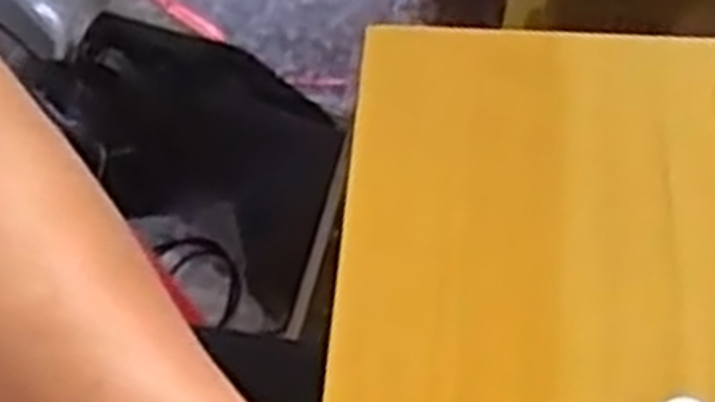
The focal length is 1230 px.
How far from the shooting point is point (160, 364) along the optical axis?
30.7 cm

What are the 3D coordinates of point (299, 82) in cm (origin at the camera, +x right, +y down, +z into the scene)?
(-4.6, -9.5, 98.1)

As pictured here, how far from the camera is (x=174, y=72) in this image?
3.190ft

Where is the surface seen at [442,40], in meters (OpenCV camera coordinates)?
(0.027, -0.050, 0.383)

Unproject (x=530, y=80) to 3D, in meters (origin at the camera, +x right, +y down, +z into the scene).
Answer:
(0.055, -0.038, 0.383)

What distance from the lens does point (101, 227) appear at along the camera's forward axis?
0.338 metres

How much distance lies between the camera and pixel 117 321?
31.2 centimetres

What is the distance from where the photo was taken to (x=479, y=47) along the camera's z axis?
0.382 meters

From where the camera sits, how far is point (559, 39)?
38.1 cm

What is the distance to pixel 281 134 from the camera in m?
0.957

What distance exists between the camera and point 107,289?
1.052ft

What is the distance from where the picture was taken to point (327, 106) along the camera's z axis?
97.8 cm
